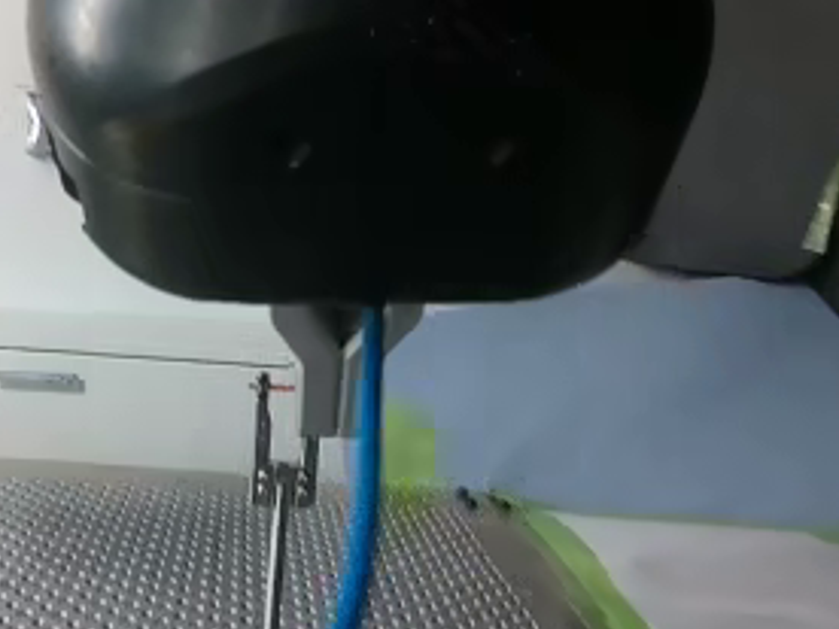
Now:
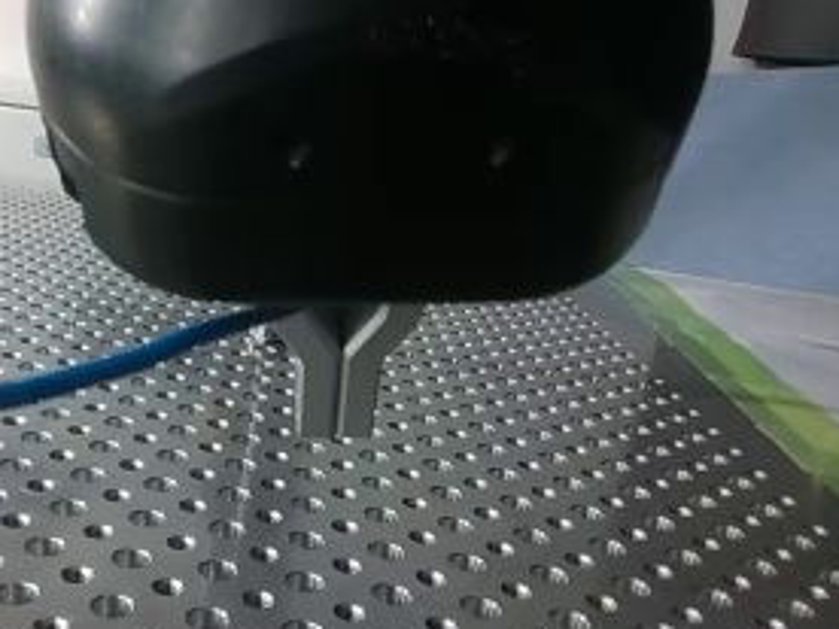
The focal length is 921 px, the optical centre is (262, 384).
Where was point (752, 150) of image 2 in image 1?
[650, 367]
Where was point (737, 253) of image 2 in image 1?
[647, 472]
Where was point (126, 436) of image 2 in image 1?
out of view
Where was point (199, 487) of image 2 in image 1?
out of view
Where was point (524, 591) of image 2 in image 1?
out of view
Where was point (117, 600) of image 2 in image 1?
out of view
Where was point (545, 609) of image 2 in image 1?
out of view
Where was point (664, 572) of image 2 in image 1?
out of view
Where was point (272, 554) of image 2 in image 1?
out of view
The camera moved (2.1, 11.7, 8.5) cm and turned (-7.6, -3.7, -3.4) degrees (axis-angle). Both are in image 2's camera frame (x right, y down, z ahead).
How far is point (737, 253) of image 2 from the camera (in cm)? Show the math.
In image 1: (647, 472)
Lens distortion: small
Without the rotation = (647, 472) rotated by (7.6, 3.7, 3.4) degrees = (714, 375)
Parallax in y = 375 - 253 = 122 px
Pixels from centre = 375 - 384 = -9 px
Depth = (focal length * move down - pixels from centre * move ahead) / parallax = (921 * 11.7 - (-9) * 8.5) / 122 = (10775.7 - (-76.5)) / 122 = 10852.2 / 122 = 89.0 cm
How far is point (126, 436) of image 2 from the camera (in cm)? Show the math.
In image 1: out of view, so can't triangulate
Estimated depth: about 27.7 cm
